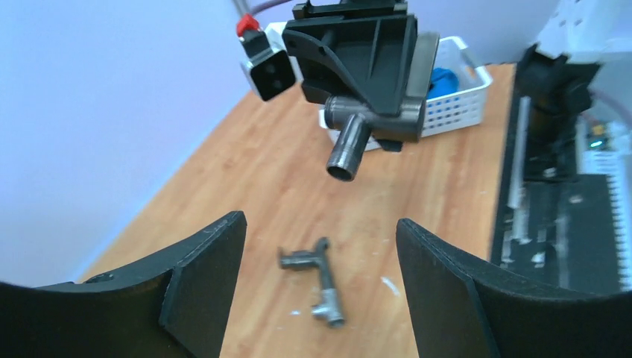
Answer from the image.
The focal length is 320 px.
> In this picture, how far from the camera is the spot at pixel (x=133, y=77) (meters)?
Looks like 0.702 meters.
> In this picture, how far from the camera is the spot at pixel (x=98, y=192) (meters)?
Looks like 0.664 meters.
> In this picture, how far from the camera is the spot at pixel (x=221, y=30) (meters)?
Looks like 0.893 meters.
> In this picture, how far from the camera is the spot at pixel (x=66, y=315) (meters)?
Looks like 0.049 meters.
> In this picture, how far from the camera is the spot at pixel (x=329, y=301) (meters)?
Looks like 0.417 meters.
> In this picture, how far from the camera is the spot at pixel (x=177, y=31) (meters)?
Looks like 0.779 meters.
